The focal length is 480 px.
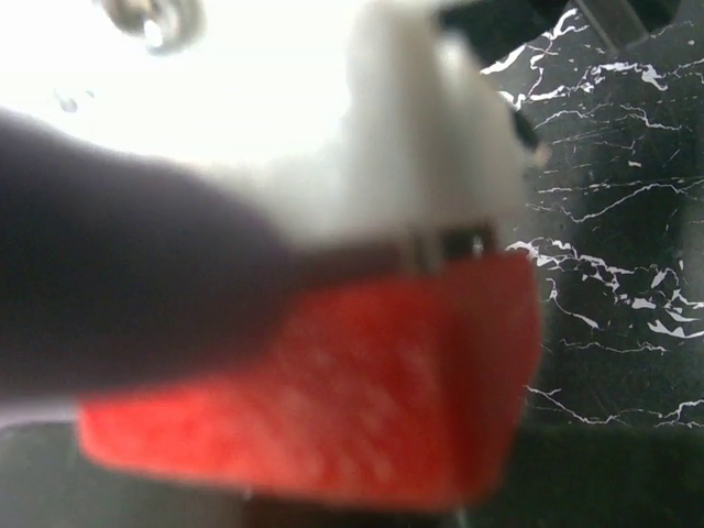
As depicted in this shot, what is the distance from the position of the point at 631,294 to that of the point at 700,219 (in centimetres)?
6.5

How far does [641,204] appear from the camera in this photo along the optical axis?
1.063 feet

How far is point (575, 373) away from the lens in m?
0.345

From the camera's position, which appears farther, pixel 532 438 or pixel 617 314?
pixel 617 314

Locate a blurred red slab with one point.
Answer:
(359, 385)

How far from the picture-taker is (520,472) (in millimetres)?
32

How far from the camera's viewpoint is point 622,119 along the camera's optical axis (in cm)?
33.4

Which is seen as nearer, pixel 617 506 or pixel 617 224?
pixel 617 506

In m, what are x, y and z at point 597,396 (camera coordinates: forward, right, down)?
(0.335, 0.179, 0.096)

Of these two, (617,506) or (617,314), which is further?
(617,314)

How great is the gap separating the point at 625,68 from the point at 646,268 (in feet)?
0.478

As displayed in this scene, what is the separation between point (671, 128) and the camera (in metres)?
0.316

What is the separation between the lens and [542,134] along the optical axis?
0.368m

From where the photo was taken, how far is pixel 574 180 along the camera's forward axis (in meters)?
0.352

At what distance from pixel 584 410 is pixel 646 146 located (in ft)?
0.639

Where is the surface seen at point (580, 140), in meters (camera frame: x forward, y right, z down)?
(0.351, 0.172, -0.093)

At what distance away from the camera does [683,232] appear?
30.9cm

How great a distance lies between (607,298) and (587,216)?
6.2 cm
